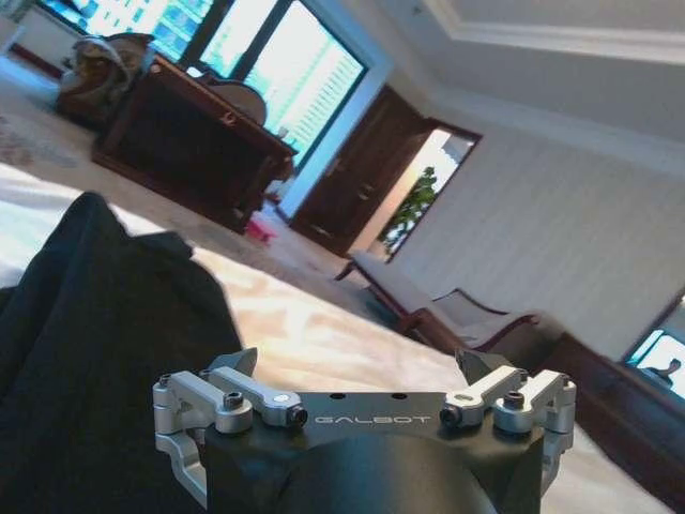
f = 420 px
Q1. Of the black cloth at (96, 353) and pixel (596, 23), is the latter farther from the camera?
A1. yes

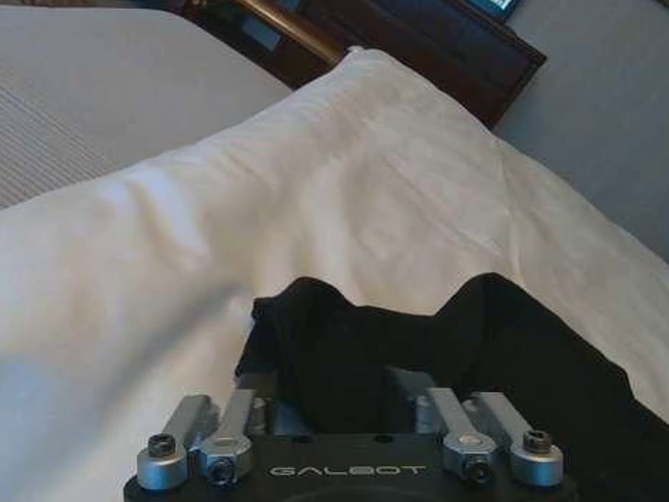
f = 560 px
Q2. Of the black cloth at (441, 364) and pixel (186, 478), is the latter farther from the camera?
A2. no

